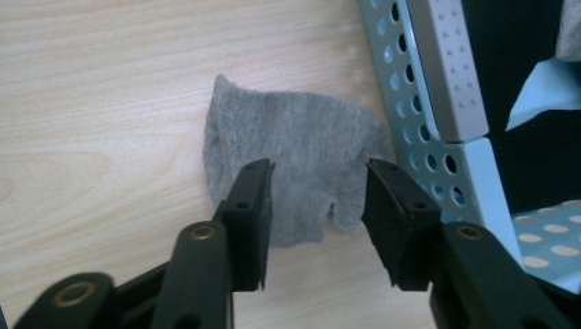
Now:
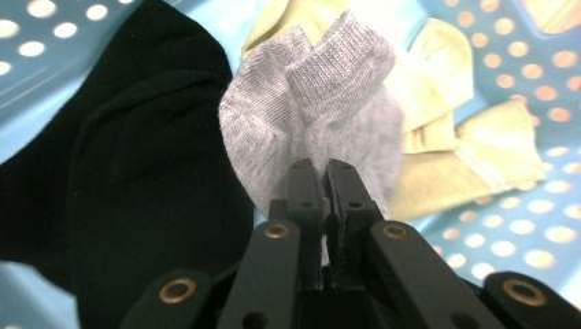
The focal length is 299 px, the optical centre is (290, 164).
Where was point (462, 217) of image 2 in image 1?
out of view
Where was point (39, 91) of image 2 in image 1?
out of view
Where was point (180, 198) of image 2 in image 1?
[504, 22]
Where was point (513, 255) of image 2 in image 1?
out of view
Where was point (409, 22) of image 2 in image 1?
out of view
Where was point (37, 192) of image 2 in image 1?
out of view
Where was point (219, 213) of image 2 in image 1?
[518, 50]
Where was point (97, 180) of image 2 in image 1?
out of view
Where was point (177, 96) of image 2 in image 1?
out of view
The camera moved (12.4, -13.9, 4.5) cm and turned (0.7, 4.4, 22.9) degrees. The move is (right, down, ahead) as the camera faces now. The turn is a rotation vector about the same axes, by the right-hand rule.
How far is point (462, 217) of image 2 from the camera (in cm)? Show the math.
Match in image 1: out of view, so can't triangulate
Depth ≈ 17.1 cm
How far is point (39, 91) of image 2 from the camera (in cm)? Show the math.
Match in image 1: out of view, so can't triangulate
Depth ≈ 13.7 cm
